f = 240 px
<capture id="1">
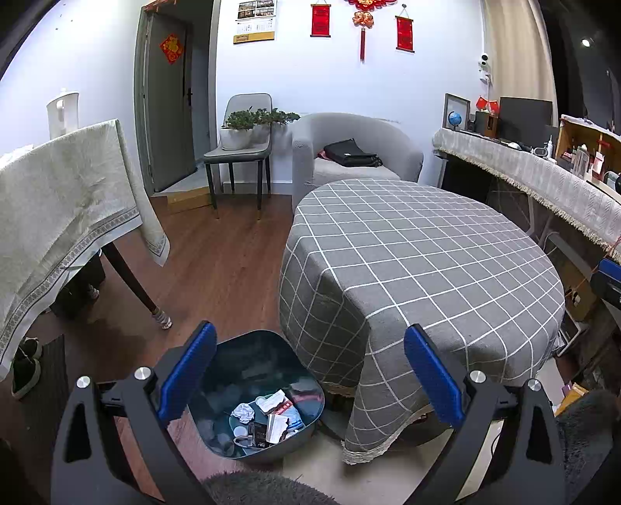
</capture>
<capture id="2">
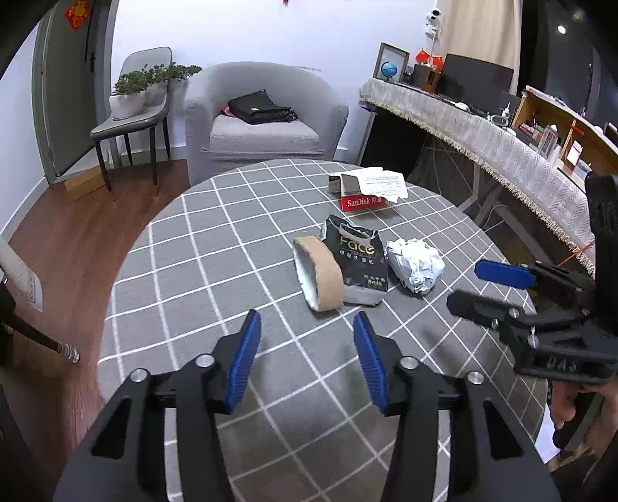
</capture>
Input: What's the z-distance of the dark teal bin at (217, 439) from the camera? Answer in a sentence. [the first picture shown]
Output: The distance from the camera to the dark teal bin at (217, 439) is 427 mm.
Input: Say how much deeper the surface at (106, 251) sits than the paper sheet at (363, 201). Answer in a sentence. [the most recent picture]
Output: The surface at (106, 251) is more remote from the camera than the paper sheet at (363, 201) by 471 mm.
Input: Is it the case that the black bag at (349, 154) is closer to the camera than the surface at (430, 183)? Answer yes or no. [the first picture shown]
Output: Yes.
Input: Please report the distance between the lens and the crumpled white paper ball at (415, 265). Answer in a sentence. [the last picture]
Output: The crumpled white paper ball at (415, 265) has a depth from the camera of 182 mm.
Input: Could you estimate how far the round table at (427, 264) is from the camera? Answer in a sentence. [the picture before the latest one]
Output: The camera is separated from the round table at (427, 264) by 252 mm.
